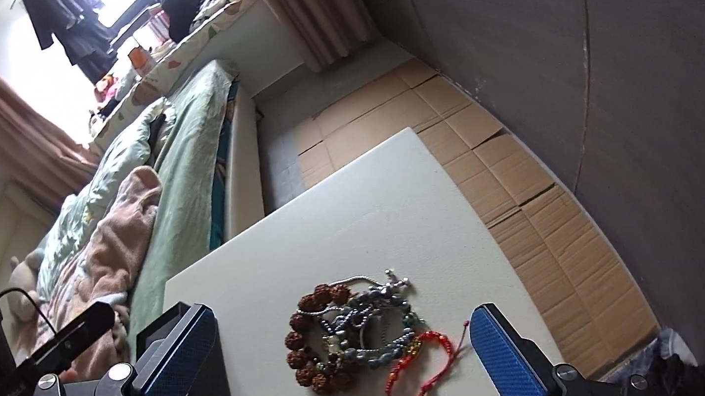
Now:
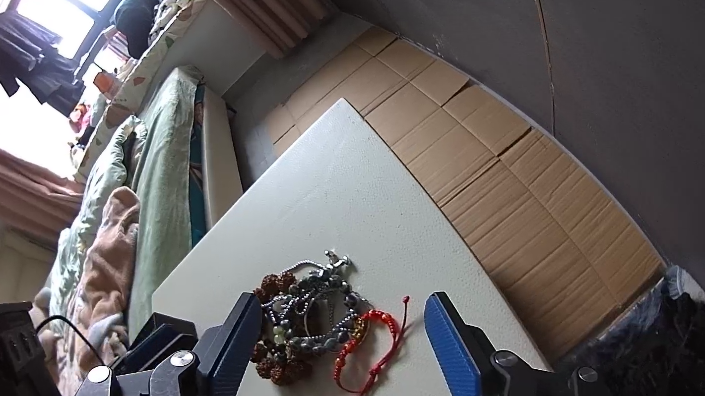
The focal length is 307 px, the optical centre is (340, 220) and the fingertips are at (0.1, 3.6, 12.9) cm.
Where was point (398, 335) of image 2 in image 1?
[452, 356]
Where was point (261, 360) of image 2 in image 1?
[303, 367]
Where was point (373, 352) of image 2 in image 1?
[424, 369]
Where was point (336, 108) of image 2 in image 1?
[402, 136]
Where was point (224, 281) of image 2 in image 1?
[262, 281]
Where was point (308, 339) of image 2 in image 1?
[364, 352]
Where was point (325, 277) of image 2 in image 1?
[388, 295]
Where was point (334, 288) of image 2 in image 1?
[394, 306]
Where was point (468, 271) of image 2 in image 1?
[521, 304]
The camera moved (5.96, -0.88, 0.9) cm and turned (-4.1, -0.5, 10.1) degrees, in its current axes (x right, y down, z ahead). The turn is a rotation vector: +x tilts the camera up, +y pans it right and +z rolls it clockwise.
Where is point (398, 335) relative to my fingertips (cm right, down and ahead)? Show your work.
Same point in image 1: (452, 356)
Lens distortion: too large to triangulate
Estimated depth ~ 19.5 cm
Right of the camera ~ 3.9 cm
Down from the camera ~ 7.8 cm
From the fingertips = (right, down, depth) - fingertips = (3.9, 7.8, 19.5) - (0.1, 3.6, 12.9) = (3.8, 4.2, 6.6) cm
If I closed now, would that point be between the fingertips? no
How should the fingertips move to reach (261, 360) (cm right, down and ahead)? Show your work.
Same point in image 1: (303, 367)
Lens distortion: too large to triangulate
Estimated depth ~ 23.9 cm
Right of the camera ~ -6.8 cm
Down from the camera ~ 12.1 cm
From the fingertips = (right, down, depth) - fingertips = (-6.8, 12.1, 23.9) - (0.1, 3.6, 12.9) = (-6.9, 8.5, 11.0) cm
If I closed now, would that point be between the fingertips? no
